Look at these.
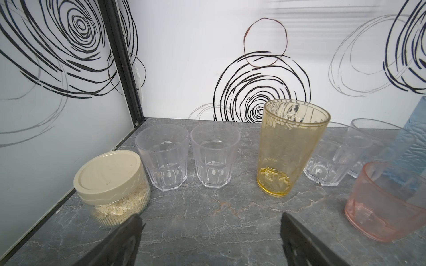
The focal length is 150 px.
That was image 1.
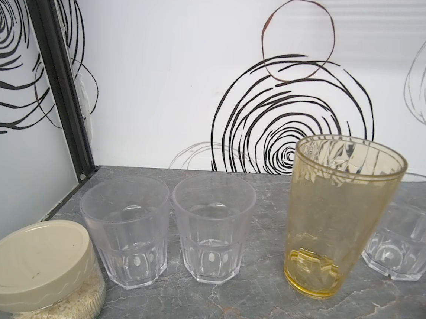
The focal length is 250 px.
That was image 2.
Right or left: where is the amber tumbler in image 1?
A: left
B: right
B
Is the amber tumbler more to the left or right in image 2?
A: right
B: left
A
